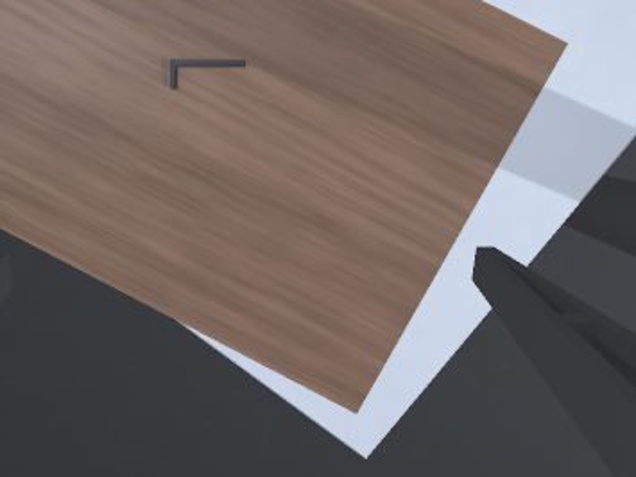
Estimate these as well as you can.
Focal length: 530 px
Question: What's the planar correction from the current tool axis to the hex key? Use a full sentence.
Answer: Along its own axes, the gripper should go toward the hex key by 1.2 in left and 0.5 in up.

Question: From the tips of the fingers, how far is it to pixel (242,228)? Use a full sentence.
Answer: Right now, pixel (242,228) is 9.6 in from the gripper tips.

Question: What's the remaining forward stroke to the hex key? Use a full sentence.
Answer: Moving straight along its axis, the tool tip reaches the level of the hex key after 9.7 in.

